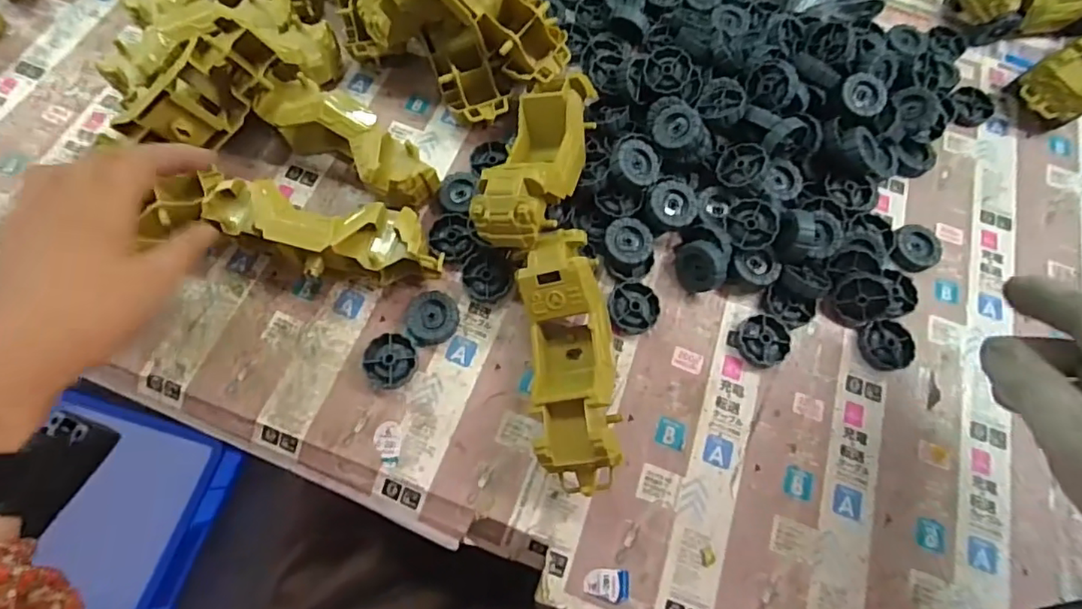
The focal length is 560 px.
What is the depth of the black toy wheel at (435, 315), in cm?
41.6
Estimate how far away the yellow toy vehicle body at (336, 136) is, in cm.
45.0
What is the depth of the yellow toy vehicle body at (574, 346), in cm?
38.7
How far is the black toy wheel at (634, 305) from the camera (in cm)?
42.8
